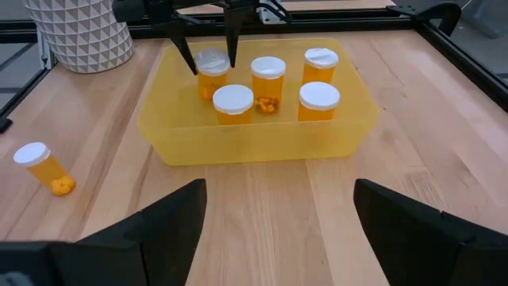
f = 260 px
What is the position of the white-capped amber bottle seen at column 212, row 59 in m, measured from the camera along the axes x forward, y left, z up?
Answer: [0.339, 0.057, 0.112]
